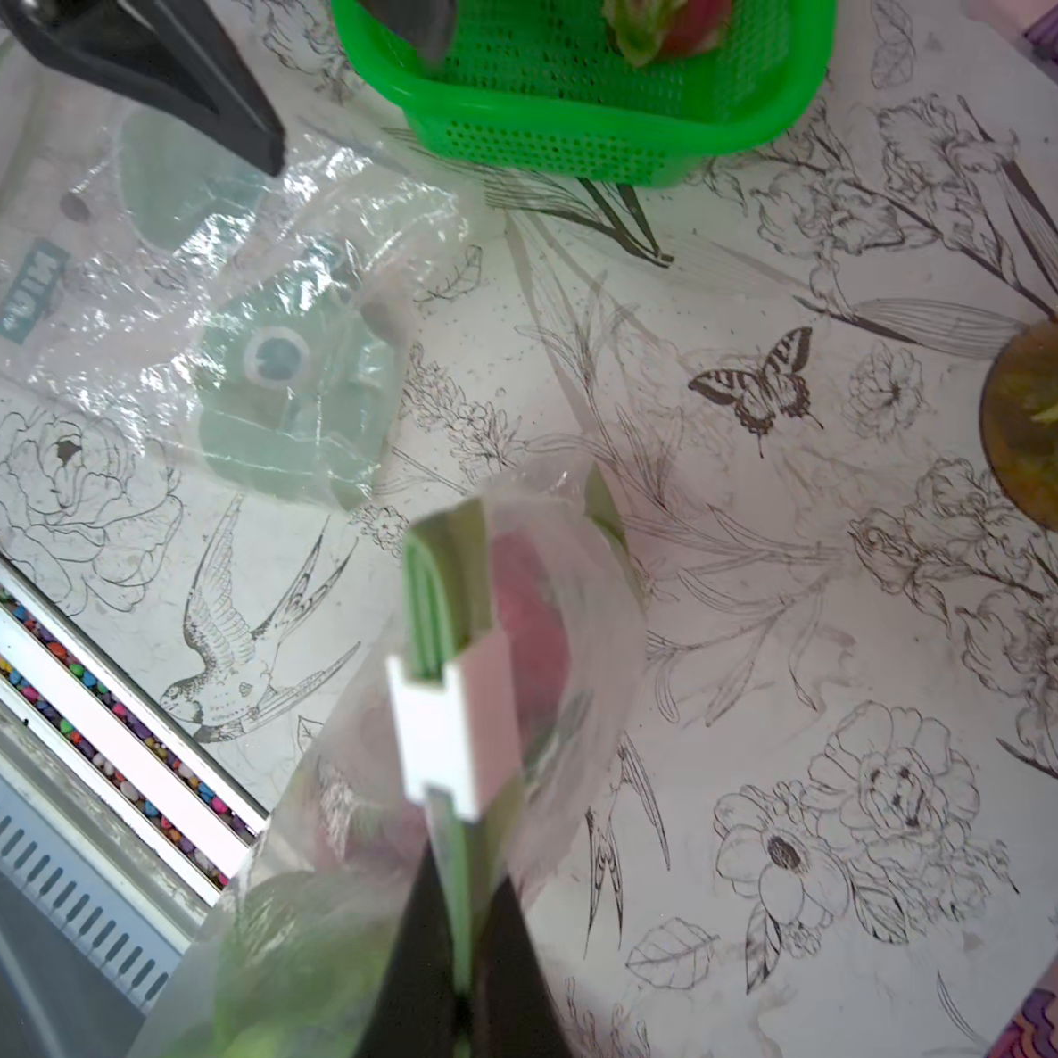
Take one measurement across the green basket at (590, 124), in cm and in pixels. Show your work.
Physical size ≈ 22.8 cm
Opposite edges: (380, 93), (814, 93)
Size in pixels = 814 − 380 = 434 px
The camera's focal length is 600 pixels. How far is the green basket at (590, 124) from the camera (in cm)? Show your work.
Distance from the camera = focal length × physical size / size in pixels = 600 × 22.8 / 434 = 31.5 cm
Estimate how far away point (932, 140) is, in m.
0.417
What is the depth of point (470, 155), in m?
0.396
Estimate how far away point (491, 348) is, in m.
0.403
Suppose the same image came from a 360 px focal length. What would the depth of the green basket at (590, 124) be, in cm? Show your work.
Distance from the camera = focal length × physical size / size in pixels = 360 × 22.8 / 434 = 18.9 cm
